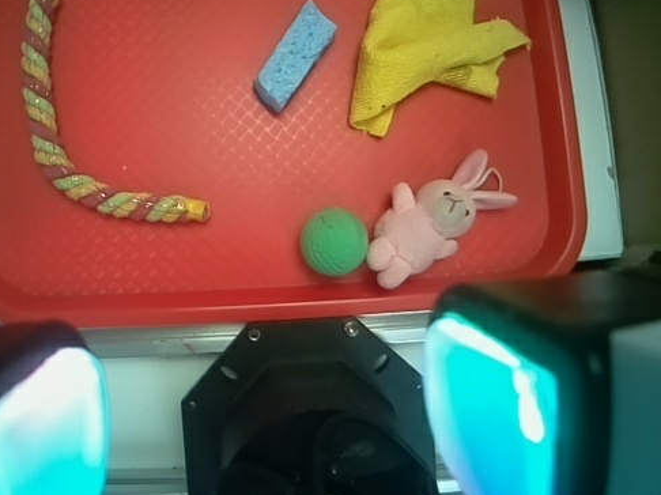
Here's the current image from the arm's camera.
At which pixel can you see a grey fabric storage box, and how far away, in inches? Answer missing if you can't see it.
missing

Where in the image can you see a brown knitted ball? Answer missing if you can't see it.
missing

